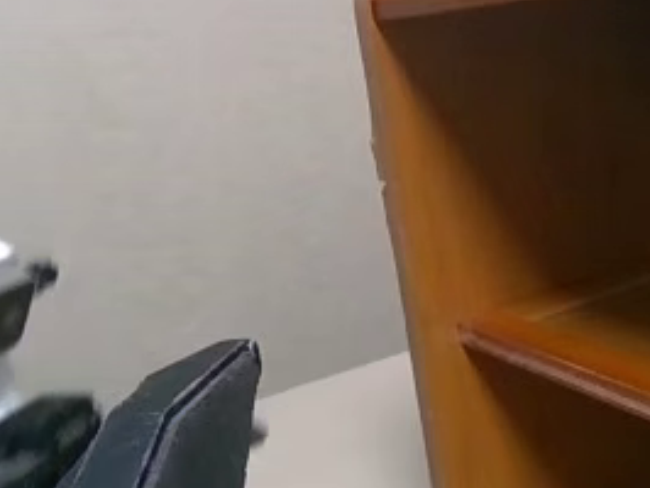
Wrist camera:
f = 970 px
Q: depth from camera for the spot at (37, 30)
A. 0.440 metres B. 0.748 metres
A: B.
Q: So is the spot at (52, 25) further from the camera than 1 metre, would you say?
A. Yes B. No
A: B.
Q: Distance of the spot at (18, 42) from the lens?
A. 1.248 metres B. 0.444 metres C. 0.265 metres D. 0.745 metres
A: D.
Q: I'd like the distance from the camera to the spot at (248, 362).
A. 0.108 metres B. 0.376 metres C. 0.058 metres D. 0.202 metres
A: A.
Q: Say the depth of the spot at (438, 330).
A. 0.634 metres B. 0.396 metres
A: B.
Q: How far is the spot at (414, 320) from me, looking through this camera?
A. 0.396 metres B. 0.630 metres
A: A.
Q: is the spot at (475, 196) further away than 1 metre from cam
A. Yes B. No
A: B.
